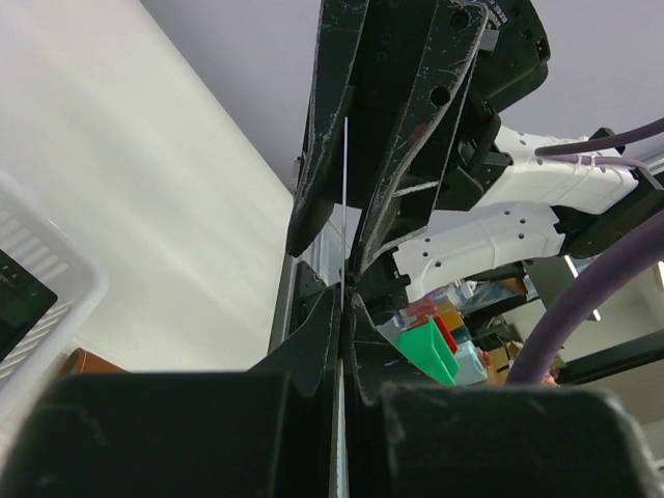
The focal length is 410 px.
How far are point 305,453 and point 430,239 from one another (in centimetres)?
46.7

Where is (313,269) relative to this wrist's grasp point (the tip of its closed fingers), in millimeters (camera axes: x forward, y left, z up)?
(512, 39, -13)

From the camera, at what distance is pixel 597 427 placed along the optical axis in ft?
0.10

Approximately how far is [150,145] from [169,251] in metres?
0.13

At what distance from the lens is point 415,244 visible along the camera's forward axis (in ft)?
1.64

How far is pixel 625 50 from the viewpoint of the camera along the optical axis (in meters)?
0.65

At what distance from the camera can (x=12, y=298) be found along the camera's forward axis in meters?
0.24

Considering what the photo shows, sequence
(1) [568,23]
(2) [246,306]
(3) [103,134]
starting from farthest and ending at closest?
1. (1) [568,23]
2. (2) [246,306]
3. (3) [103,134]

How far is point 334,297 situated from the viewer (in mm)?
135

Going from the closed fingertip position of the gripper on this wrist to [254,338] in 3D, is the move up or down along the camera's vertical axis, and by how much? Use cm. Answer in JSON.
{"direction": "down", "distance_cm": 7.9}

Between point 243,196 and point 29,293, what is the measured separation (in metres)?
0.34

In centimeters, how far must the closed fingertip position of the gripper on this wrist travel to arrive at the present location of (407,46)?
11.8

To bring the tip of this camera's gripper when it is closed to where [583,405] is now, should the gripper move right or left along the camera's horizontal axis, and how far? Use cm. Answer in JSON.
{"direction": "right", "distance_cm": 1.9}

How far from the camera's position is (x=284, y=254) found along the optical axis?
60.4 centimetres

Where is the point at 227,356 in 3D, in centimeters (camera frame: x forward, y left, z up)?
(39.5, 10.7, -10.4)

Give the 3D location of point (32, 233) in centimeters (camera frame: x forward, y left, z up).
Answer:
(24.8, 18.9, 1.0)

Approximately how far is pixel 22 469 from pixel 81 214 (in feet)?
1.12

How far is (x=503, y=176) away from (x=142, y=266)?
1.046 ft

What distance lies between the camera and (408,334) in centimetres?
78.5

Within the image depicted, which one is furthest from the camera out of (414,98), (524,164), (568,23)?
(568,23)

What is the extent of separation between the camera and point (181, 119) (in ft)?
1.68

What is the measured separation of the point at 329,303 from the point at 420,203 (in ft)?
0.30

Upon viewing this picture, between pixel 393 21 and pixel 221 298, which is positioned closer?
pixel 393 21

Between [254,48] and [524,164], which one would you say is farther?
[254,48]

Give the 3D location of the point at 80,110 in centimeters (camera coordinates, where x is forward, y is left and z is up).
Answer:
(36.5, 23.4, 12.7)

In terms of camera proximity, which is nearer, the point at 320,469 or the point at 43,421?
the point at 43,421

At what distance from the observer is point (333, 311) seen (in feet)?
0.39
